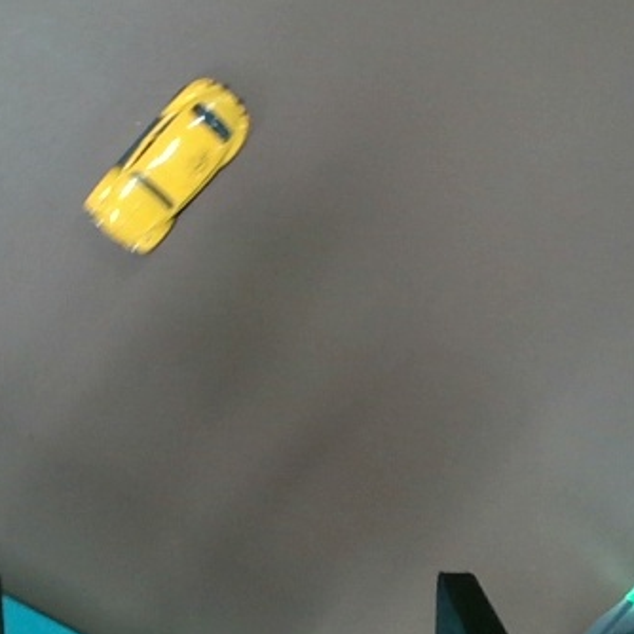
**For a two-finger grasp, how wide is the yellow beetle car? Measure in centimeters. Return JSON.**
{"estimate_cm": 4.2}

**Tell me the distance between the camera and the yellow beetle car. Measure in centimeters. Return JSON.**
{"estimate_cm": 38.2}

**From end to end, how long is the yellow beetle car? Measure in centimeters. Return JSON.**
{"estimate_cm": 10.2}

